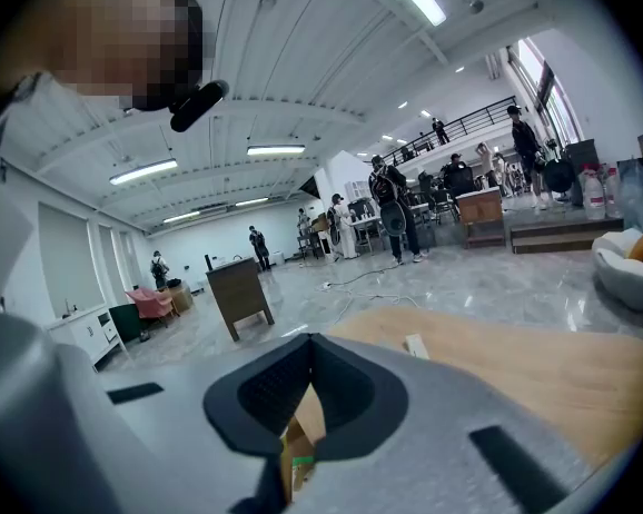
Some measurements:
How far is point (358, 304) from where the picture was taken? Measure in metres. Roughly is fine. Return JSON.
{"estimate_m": 1.64}
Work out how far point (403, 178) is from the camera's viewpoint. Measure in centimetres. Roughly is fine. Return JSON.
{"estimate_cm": 211}
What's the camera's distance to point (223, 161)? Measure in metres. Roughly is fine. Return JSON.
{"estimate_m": 3.00}
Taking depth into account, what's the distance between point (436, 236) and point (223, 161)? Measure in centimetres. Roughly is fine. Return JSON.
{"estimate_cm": 458}
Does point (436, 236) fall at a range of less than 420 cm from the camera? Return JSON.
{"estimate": true}
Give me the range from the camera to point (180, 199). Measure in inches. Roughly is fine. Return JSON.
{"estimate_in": 147}
